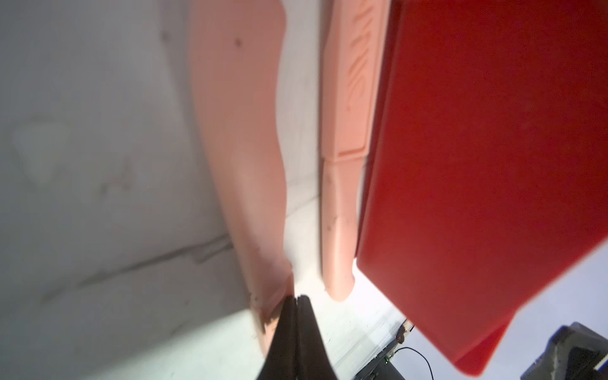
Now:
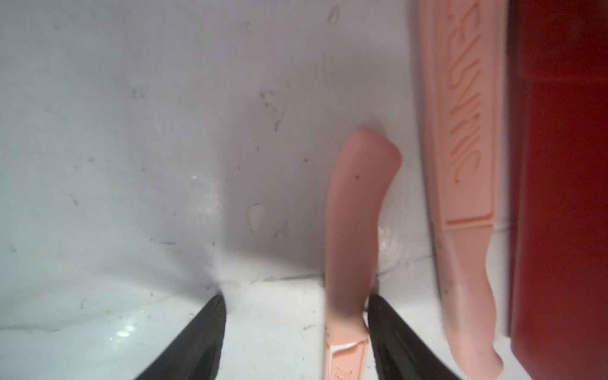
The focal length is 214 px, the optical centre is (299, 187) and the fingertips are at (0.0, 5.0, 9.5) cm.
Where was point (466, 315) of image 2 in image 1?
[341, 245]
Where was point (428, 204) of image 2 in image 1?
[320, 137]
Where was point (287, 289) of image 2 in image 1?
[141, 284]
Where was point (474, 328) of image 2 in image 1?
[344, 256]
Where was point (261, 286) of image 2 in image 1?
[78, 295]
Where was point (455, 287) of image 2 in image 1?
[336, 221]
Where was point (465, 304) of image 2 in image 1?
[341, 234]
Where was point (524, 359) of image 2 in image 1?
[367, 269]
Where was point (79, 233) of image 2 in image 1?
out of view
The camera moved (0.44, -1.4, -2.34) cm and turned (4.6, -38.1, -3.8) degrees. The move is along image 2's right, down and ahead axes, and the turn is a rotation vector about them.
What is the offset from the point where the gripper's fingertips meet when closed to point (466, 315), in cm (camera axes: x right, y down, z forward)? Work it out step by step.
Match in image 1: (341, 245)
Lens distortion: small
Without the rotation = (341, 245) rotated by (-4.6, 38.1, 3.8) degrees = (545, 310)
Parallax in x = 545 - 466 = 79 px
Pixels from centre = 545 - 299 = 246 px
Depth = (focal length × move right - pixels from centre × move ahead) / parallax = (214 × 0.44 - 246 × (-2.34)) / 79 = (94.16 - (-575.64)) / 79 = 669.8 / 79 = 8.5 cm
Right of the camera ≈ 6.7 cm
Down from the camera ≈ 4.8 cm
Offset = (right, down, depth) - fingertips = (6.7, 4.8, 8.5) - (0.0, 5.0, 9.5) = (6.7, -0.2, -1.0) cm
Between the fingers? no
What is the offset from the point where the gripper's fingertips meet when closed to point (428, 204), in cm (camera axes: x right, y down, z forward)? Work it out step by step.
Match in image 1: (320, 137)
Lens distortion: small
Without the rotation = (320, 137) rotated by (-4.6, 38.1, 3.8) degrees = (506, 148)
Parallax in x = 506 - 428 = 78 px
Pixels from centre = 506 - 299 = 207 px
Depth = (focal length × move right - pixels from centre × move ahead) / parallax = (214 × 0.44 - 207 × (-2.34)) / 78 = (94.16 - (-484.38)) / 78 = 578.54 / 78 = 7.4 cm
Right of the camera = (x - centre x) × depth / focal length = (428 - 299) × 7.4 / 214 = 4.5 cm
Down from the camera = (y - centre y) × depth / focal length = (204 - 187) × 7.4 / 214 = 0.6 cm
Offset = (right, down, depth) - fingertips = (4.5, 0.6, 7.4) - (0.0, 5.0, 9.5) = (4.5, -4.4, -2.1) cm
Between the fingers? no
